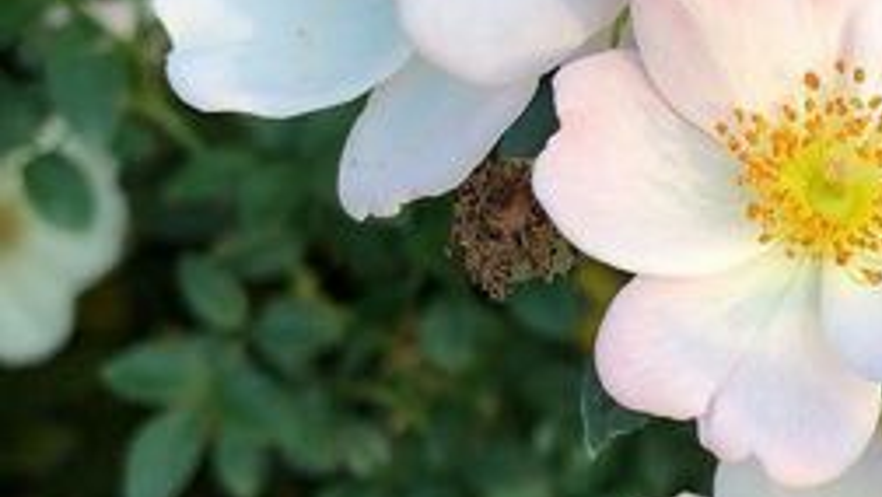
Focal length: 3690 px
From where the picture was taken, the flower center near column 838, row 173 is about 0.383 m away.
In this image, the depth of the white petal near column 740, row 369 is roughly 0.372 m.
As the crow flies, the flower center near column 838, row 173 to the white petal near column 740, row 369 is 0.025 m.
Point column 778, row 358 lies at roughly 0.374 m from the camera.
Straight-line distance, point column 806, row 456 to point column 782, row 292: 0.026 m.
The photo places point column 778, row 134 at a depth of 0.387 m.
